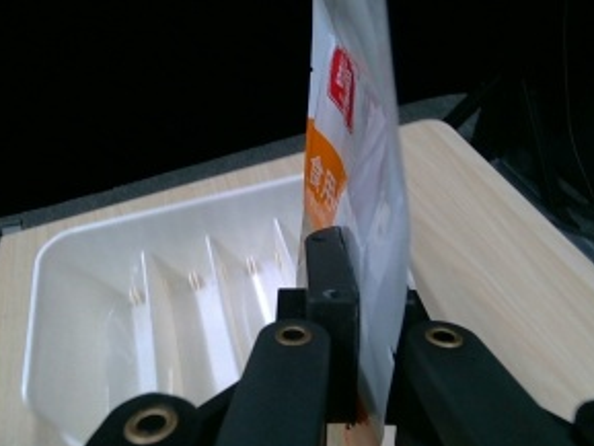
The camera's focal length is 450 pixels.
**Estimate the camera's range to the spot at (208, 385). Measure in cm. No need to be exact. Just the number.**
33

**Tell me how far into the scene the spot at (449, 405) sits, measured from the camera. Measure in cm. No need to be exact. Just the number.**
6

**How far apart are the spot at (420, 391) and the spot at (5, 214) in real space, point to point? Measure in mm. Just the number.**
1272

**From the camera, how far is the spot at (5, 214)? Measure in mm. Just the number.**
1099

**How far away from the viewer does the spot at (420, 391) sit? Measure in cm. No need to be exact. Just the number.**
6

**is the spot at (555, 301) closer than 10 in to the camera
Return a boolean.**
False

